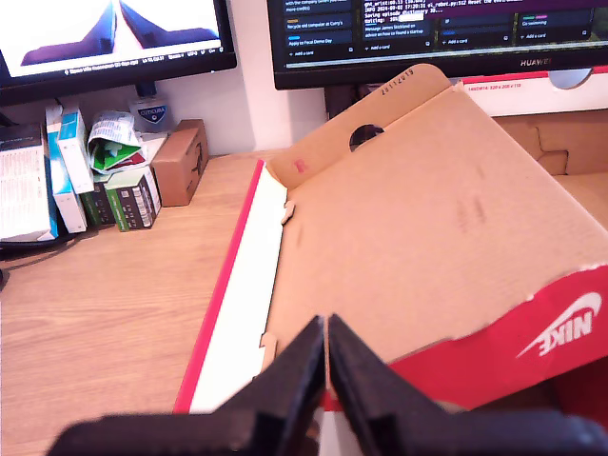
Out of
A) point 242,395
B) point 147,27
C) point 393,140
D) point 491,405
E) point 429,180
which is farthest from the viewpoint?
point 147,27

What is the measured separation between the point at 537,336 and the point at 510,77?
1.050 ft

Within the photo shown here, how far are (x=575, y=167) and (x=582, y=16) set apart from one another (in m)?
0.151

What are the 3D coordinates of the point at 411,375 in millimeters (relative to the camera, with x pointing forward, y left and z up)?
(183, -46, -63)

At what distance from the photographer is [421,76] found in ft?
1.370

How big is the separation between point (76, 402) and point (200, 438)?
10.25 inches

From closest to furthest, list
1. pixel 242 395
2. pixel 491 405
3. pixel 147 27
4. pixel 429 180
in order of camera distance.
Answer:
pixel 242 395 < pixel 491 405 < pixel 429 180 < pixel 147 27

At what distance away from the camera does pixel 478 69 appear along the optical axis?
1.511 ft

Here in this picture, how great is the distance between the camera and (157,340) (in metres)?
0.308

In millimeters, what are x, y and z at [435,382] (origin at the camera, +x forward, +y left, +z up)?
(181, -56, -66)

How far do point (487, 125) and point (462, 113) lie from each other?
0.042 meters

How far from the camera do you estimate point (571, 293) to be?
16.5cm

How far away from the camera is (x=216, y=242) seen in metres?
0.415

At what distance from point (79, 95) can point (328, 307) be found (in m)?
0.467

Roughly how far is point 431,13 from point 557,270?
350mm

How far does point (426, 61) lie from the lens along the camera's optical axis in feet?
1.510

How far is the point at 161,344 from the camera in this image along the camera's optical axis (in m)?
0.303

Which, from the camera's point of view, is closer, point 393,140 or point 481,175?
point 481,175

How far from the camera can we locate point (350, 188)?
0.376m

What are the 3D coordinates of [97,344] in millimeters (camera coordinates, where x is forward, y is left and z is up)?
(310, 147, -83)

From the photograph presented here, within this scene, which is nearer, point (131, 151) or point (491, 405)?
point (491, 405)

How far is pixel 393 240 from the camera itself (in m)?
0.279
